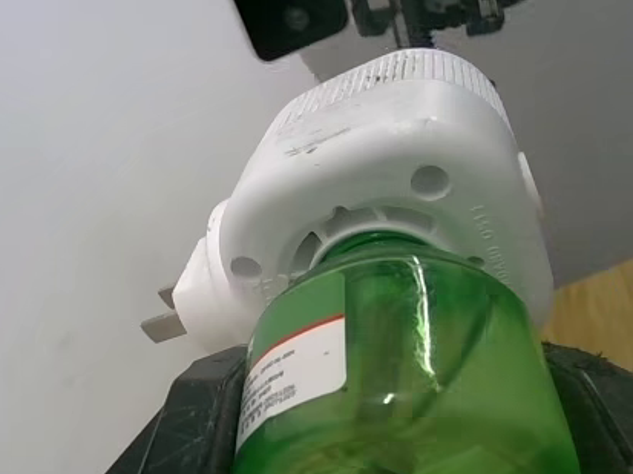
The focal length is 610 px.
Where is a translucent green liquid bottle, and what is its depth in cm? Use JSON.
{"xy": [405, 442], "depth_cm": 6.4}
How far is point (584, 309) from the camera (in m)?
0.500
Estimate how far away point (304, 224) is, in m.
0.094
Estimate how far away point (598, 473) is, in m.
0.069
